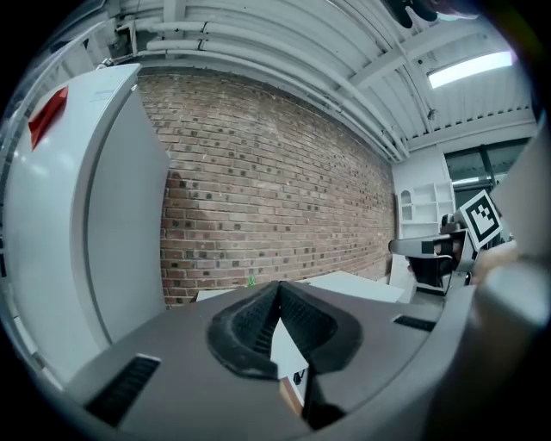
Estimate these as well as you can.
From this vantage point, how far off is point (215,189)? 28.3 inches
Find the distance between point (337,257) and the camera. 44.7 inches
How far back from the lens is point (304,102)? 42.2 inches
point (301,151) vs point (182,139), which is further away point (301,151)
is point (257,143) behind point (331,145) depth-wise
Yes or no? no
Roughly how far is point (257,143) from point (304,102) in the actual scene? 33.6 inches
